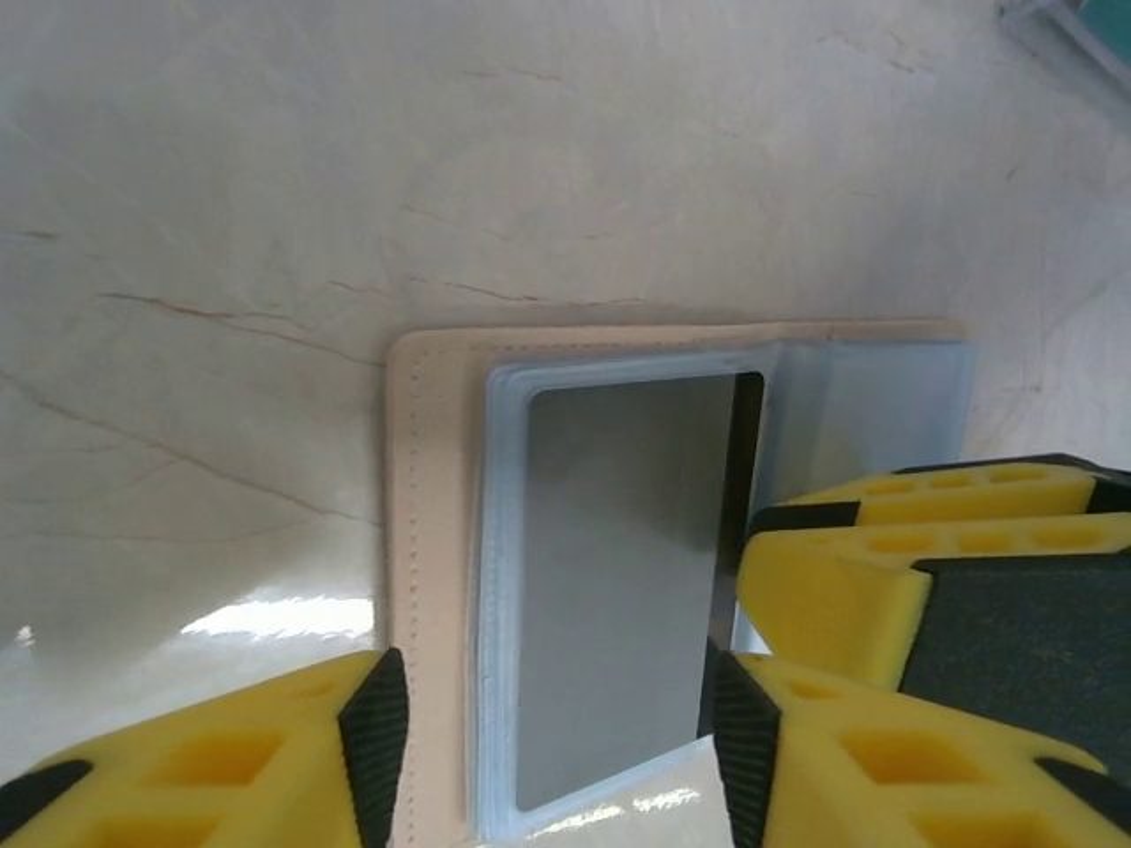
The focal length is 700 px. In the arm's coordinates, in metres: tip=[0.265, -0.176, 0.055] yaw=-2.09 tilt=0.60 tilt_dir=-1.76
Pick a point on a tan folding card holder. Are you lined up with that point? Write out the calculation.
Tan folding card holder: pixel (437, 366)
Spot straight below the gripper: (448, 581)
Offset right in the picture ≈ 0.001 m
Offset up in the picture ≈ 0.039 m
Picture right, in the arm's axes = (cos(yaw), sin(yaw)) = (cos(-2.09), sin(-2.09)) = (-0.496, -0.868)
Picture up, in the arm's axes = (-sin(yaw), cos(yaw)) = (0.868, -0.496)
Move = offset right * picture right + offset up * picture up = 0.001 * (-0.496, -0.868) + 0.039 * (0.868, -0.496) = (0.033, -0.020) m
Target = tip + move = (0.265, -0.176) + (0.033, -0.020) = (0.298, -0.196) m
Length of the move = sqrt(0.033^2 + (-0.020)^2) = 0.039 m
Lined up (within 0.02 m)? 0.039 >= 0.02, so no
